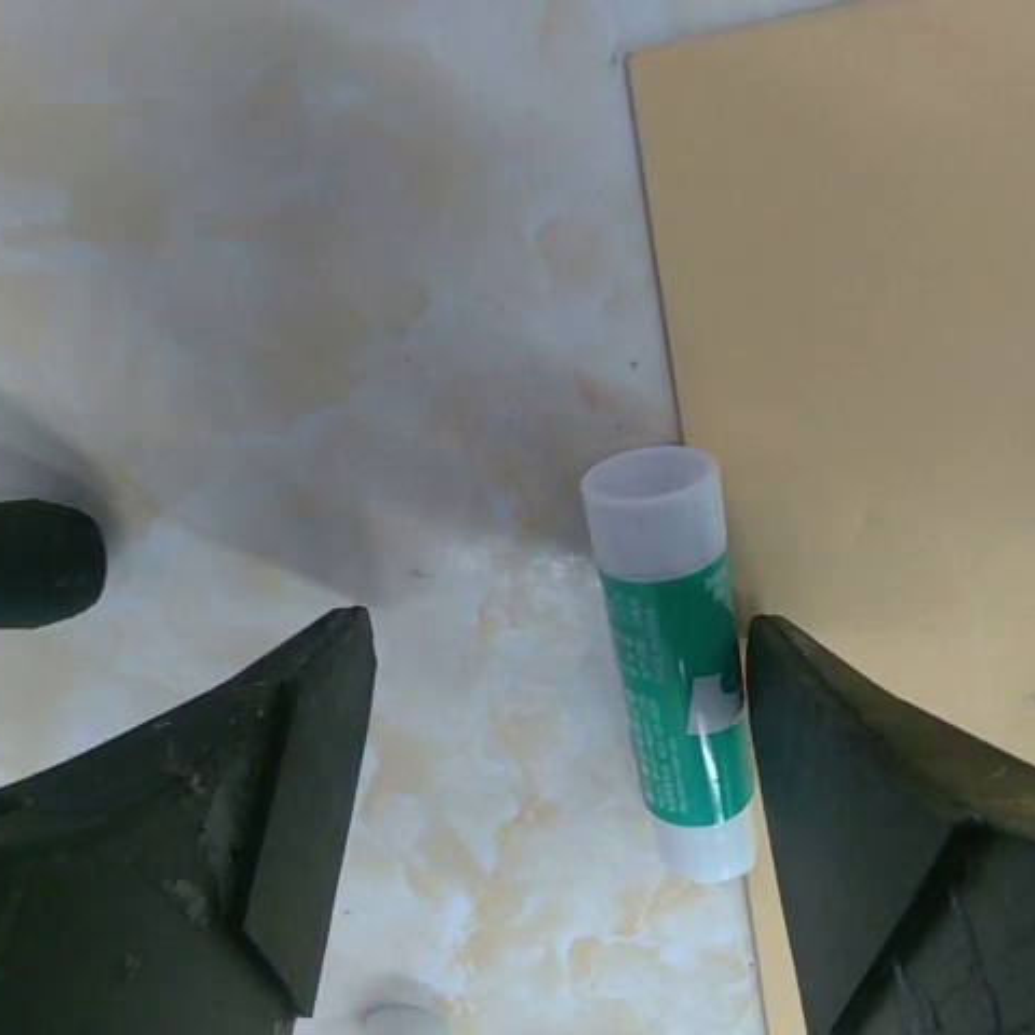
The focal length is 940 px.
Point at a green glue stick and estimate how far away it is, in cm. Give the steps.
Location: (650, 486)
Edges: (621, 673), (739, 657)
Size in pixels = √((739 - 621)² + (673 - 657)²) = 119 px
Actual size ≈ 1.8 cm
Depth = focal length · actual size / size in pixels = 940 · 1.8 / 119 = 14.2 cm
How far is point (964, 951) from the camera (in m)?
0.068
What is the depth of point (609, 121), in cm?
12.1
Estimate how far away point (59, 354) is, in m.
0.141
